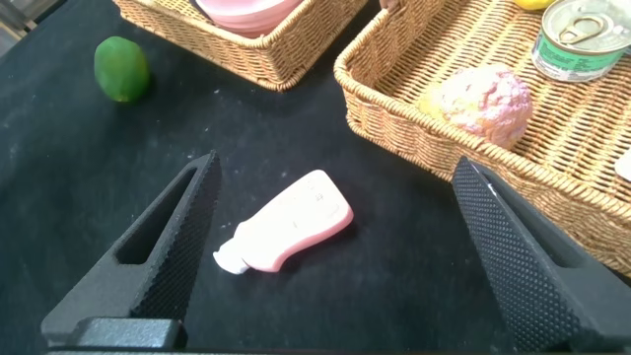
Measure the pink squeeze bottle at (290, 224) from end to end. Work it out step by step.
True span ≈ 11.3 cm
Opposite edges: (223, 269), (339, 192)
Apparent span = √((339 - 223)² + (269 - 192)²) = 139 px
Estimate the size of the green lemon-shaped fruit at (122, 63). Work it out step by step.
True span ≈ 7.6 cm
Opposite edges: (122, 38), (122, 101)
Apparent span = 101 - 38 = 63 px
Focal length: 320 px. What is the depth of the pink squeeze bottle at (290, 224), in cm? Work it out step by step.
Distance from the camera = focal length · true span / apparent span = 320 · 11.3 / 139 = 26.0 cm
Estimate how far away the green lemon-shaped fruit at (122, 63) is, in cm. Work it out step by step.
Distance from the camera = focal length · true span / apparent span = 320 · 7.6 / 63 = 38.6 cm
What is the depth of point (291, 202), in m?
0.261
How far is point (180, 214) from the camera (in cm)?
9.1
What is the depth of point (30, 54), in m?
0.558
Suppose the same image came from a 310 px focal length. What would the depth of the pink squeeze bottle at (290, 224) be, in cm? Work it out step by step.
Distance from the camera = focal length · true span / apparent span = 310 · 11.3 / 139 = 25.2 cm
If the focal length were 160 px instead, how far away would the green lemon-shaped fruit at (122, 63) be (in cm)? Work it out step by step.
Distance from the camera = focal length · true span / apparent span = 160 · 7.6 / 63 = 19.3 cm
